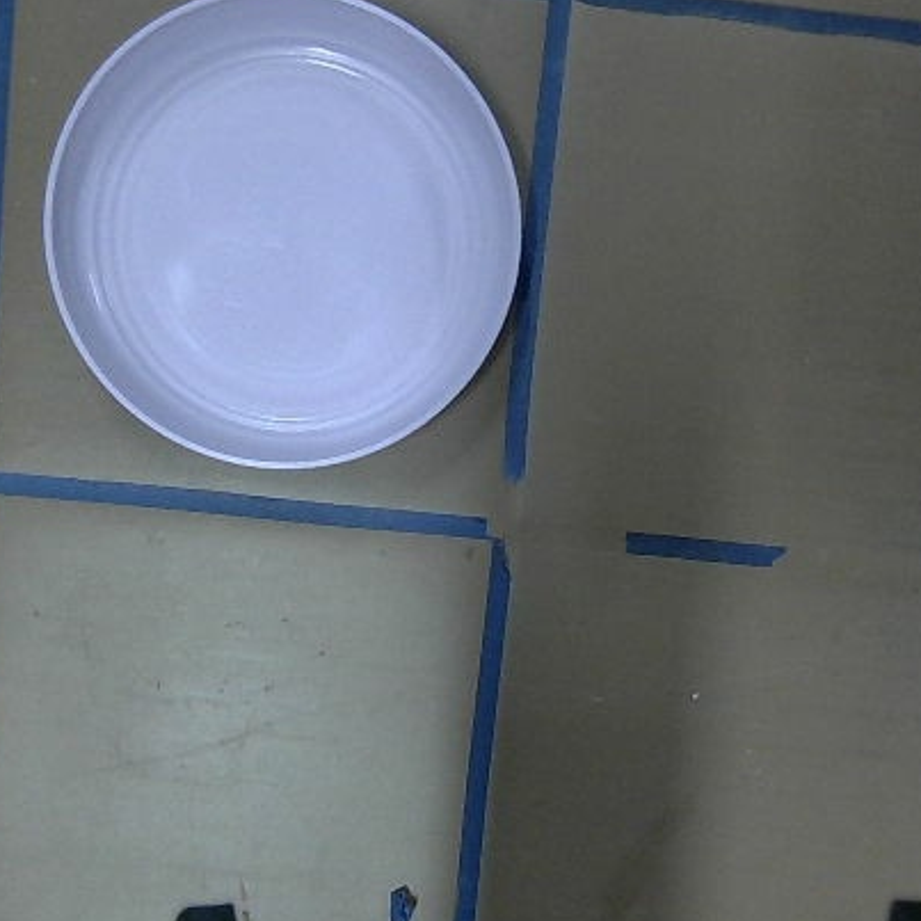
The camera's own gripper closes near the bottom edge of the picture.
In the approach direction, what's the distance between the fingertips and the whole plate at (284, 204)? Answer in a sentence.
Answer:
Along the gripper's pointing direction, the whole plate at (284, 204) lies ahead of the fingertips by 322 mm.
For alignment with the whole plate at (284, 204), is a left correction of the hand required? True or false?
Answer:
True
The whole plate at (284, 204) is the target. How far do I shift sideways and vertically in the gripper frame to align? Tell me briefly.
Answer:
It's 101 mm left and 169 mm up.
